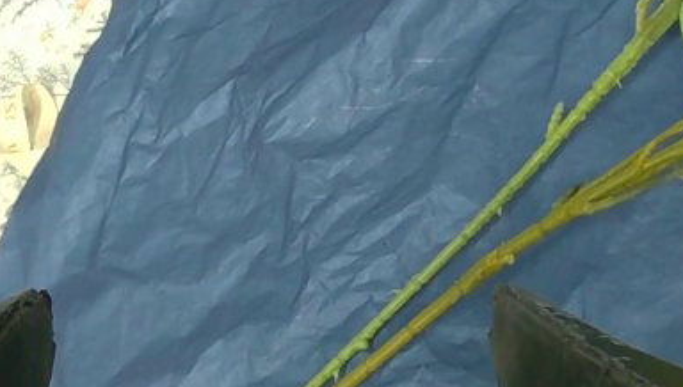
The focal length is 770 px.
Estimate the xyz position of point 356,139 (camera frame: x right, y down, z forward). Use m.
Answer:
(0.006, -0.026, 0.368)

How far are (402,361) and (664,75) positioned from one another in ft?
0.49

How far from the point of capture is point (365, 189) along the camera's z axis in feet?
1.17

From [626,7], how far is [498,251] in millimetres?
120

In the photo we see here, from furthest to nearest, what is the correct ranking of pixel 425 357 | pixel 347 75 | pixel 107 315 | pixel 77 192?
pixel 77 192, pixel 107 315, pixel 347 75, pixel 425 357

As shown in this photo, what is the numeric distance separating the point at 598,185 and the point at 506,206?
0.05 metres

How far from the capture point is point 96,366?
41.0 centimetres

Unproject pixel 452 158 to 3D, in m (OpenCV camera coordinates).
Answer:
(0.047, -0.015, 0.342)

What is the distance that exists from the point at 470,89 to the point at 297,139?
8.8cm

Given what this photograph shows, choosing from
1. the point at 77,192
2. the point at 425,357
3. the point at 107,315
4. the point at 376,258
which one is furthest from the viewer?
the point at 77,192

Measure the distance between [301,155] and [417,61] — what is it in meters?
0.07

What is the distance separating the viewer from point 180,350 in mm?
385

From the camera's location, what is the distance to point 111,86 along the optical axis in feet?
1.52

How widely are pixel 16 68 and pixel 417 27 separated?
343mm

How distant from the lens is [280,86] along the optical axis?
39.6 cm

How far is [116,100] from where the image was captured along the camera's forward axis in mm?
459

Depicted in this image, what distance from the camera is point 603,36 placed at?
1.077 feet

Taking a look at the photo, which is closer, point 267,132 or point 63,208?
point 267,132

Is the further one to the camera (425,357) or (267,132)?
(267,132)

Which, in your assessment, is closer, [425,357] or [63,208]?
[425,357]

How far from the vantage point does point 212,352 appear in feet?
1.22

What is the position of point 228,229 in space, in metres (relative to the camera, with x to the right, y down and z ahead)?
(-0.059, 0.019, 0.395)

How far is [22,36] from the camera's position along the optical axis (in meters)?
0.57
